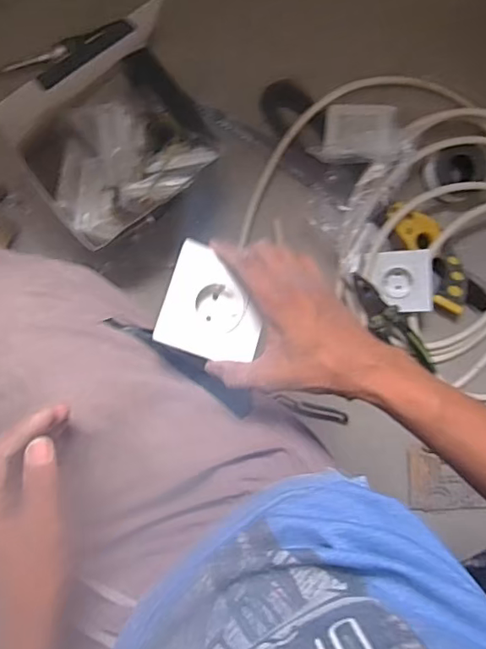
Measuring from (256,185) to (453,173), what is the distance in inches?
11.45

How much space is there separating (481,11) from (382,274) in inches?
15.89

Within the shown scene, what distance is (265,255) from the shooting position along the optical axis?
432mm

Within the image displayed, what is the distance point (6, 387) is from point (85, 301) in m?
0.10

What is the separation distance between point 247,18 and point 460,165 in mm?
370

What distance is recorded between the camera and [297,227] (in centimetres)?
75.6

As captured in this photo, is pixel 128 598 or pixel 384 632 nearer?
pixel 384 632

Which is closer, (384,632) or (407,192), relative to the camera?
(384,632)

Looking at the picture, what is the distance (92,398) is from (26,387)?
0.05m

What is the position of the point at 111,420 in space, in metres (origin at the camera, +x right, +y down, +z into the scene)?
(-0.107, 0.078, 0.433)

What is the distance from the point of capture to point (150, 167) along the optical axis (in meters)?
0.65

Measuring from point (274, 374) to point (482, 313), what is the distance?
53.5cm

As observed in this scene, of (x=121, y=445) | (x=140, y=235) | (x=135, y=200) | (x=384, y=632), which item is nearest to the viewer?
(x=384, y=632)

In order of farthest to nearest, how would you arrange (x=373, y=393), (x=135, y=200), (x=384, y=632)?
(x=135, y=200)
(x=373, y=393)
(x=384, y=632)

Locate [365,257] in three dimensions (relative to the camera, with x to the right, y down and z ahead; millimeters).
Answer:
(173, -95, 762)

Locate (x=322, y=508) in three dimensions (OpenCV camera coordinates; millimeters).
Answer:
(60, 140, 415)

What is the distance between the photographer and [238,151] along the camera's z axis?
750mm

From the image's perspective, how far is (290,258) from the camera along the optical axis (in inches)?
17.42

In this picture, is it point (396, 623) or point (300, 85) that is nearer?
point (396, 623)

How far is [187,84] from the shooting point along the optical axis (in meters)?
0.75

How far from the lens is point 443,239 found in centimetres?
77.6

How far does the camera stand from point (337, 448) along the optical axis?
836 mm

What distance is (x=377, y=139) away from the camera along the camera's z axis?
0.73 metres
